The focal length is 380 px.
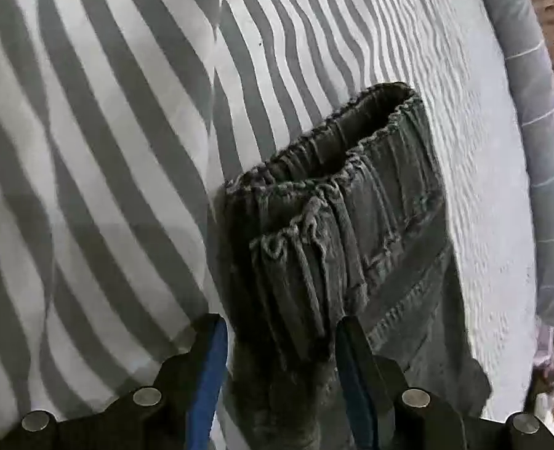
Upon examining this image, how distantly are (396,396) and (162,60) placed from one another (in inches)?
4.12

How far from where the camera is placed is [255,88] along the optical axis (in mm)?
130

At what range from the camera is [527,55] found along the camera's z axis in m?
0.80

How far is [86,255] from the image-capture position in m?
0.08

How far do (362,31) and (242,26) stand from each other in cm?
9.7

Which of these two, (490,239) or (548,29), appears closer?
(490,239)

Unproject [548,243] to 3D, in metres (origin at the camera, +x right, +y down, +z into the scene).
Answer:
(0.903, 0.061, 1.019)

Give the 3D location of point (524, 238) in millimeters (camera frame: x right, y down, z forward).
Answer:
(583, 32, 752)

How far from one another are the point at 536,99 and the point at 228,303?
3.646 feet

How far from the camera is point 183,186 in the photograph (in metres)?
0.10

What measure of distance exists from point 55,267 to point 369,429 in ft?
0.26

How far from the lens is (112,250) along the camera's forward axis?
0.09 metres

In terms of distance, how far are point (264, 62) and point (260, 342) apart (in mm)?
102

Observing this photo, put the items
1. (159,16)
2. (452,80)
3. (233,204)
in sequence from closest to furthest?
(159,16)
(233,204)
(452,80)

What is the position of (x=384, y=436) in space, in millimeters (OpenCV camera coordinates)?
(22, 44, 68)

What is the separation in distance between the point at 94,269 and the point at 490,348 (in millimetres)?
493

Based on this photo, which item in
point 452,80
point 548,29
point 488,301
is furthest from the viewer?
point 548,29

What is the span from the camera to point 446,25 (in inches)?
13.63

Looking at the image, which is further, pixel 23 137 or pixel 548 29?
pixel 548 29

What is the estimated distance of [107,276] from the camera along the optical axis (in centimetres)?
8.5

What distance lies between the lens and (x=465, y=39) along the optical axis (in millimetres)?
419

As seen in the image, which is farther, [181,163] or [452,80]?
[452,80]

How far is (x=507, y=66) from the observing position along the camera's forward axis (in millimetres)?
836
